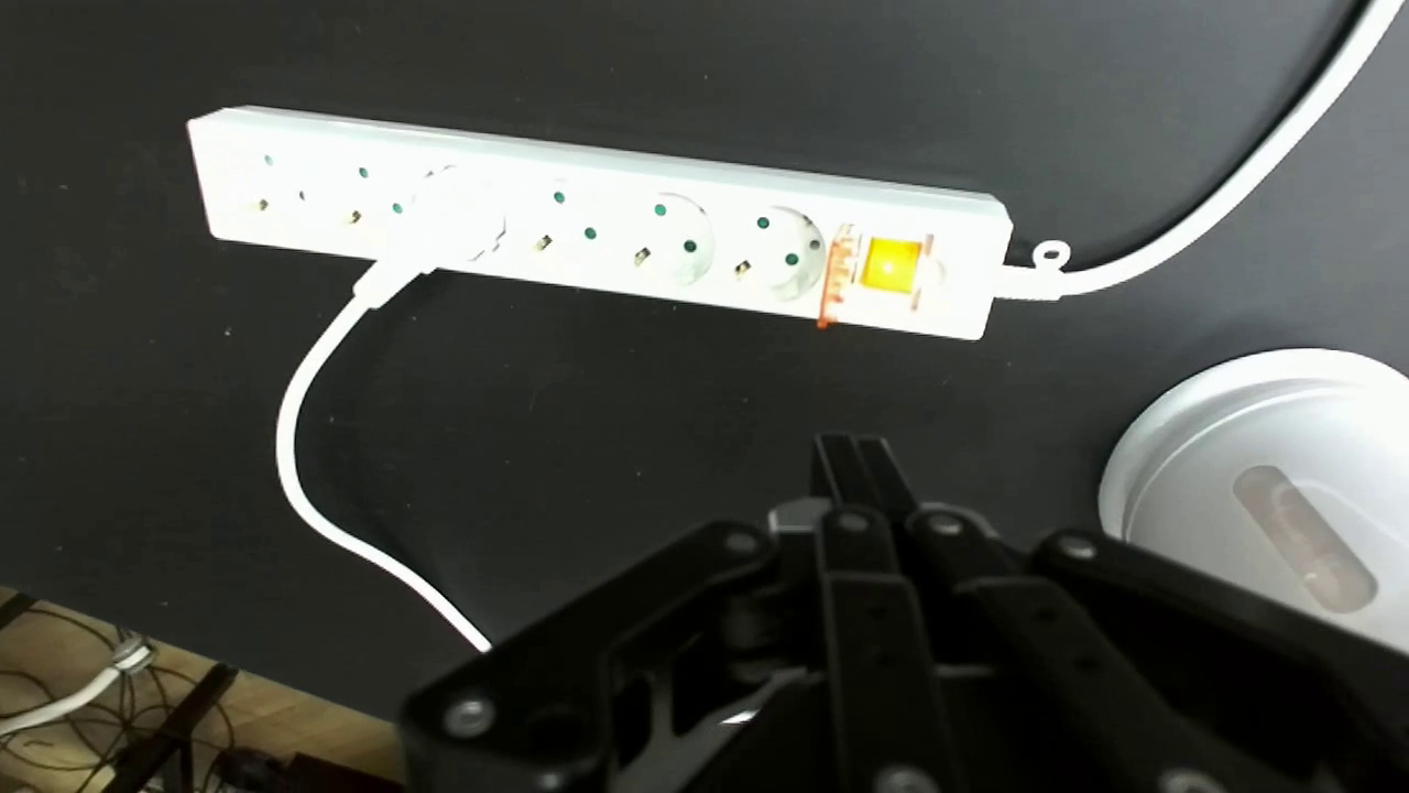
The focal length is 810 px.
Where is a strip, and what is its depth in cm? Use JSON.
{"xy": [611, 210], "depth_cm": 31.6}
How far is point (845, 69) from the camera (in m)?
0.31
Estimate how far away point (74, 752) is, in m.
1.80
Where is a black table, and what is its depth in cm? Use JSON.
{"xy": [662, 440], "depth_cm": 40.5}
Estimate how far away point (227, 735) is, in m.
1.82
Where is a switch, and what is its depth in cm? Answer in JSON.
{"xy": [891, 265], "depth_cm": 30.4}
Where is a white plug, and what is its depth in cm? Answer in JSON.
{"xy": [452, 214], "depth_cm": 31.6}
